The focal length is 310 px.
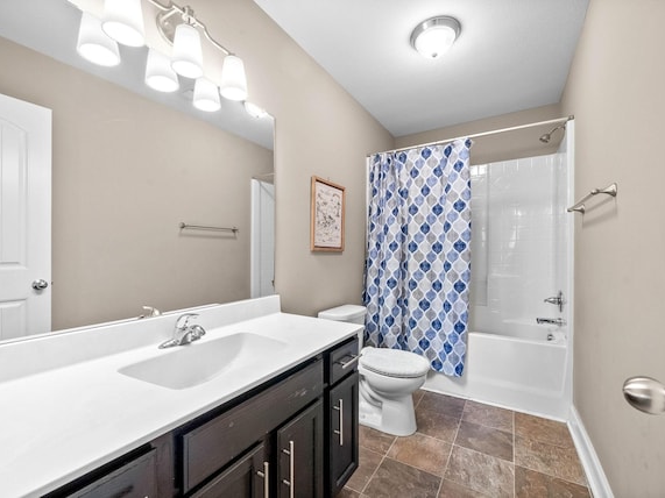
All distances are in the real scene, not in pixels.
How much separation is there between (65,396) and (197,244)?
2.34ft

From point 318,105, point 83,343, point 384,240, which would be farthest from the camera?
point 384,240

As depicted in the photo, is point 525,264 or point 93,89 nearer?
point 93,89

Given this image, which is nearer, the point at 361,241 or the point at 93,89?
the point at 93,89

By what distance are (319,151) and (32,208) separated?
157 centimetres

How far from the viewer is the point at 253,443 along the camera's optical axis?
86cm

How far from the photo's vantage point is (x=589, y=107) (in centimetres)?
161

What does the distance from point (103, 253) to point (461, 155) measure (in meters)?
2.26

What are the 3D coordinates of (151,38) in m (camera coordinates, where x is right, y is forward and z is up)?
(-0.69, 1.18, 0.81)

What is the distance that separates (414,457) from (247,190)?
1.67 metres

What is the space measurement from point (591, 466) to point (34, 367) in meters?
2.31

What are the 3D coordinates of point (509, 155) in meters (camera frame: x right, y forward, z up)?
(1.61, 2.80, 0.86)

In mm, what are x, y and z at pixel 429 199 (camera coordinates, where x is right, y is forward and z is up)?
(764, 2422, 391)

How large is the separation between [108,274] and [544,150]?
126 inches

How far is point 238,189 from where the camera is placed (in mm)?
1526

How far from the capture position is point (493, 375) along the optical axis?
7.30 feet

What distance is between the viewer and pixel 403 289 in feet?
8.32

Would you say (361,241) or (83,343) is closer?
(83,343)

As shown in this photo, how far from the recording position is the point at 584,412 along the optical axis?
67.4 inches

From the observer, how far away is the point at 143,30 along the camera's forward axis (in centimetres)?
110

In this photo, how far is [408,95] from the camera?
2.50m

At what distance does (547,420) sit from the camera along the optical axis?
2.01 m

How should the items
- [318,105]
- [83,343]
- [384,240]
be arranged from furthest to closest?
[384,240] > [318,105] > [83,343]
